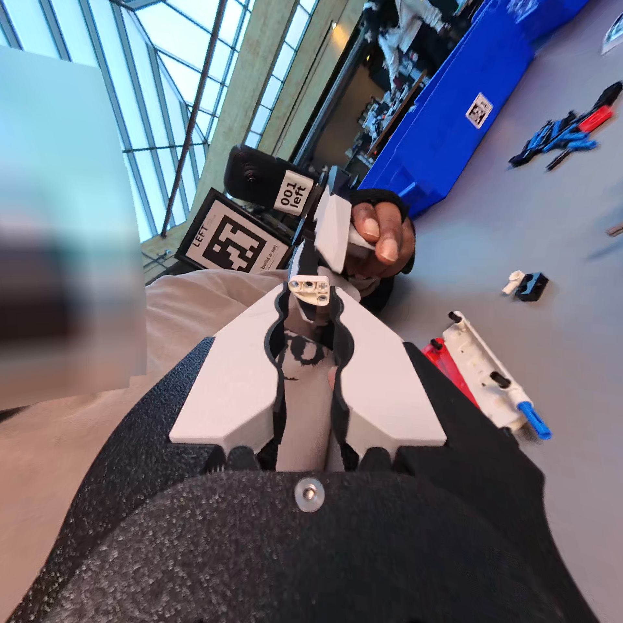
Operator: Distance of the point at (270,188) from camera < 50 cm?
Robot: yes
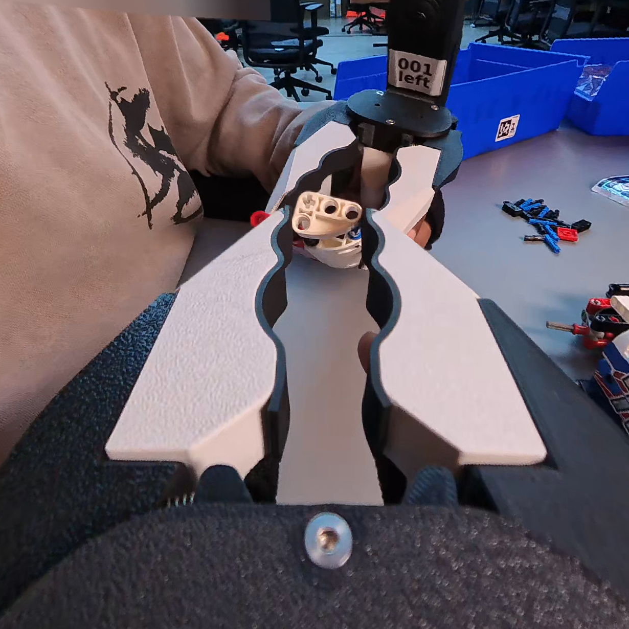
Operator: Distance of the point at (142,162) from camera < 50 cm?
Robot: yes
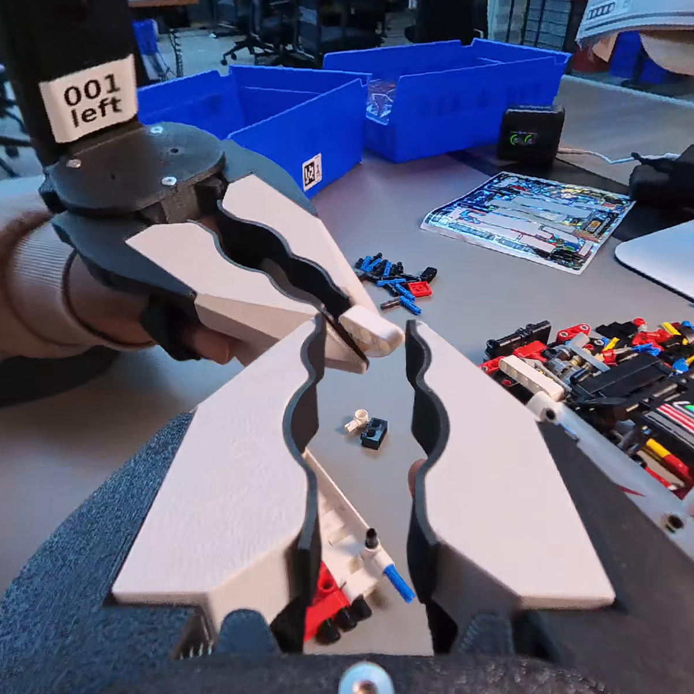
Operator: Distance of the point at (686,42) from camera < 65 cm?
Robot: yes
